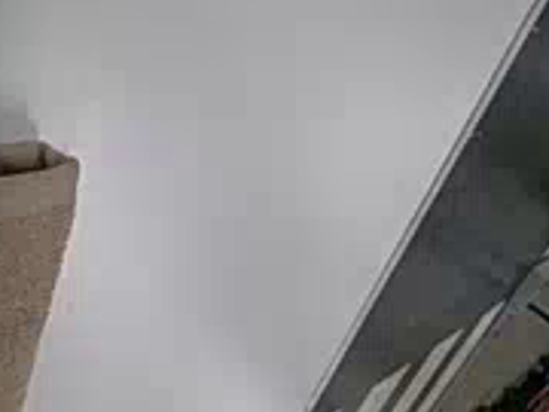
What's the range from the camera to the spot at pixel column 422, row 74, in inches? 17.9 in
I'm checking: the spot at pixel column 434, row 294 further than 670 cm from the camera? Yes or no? No
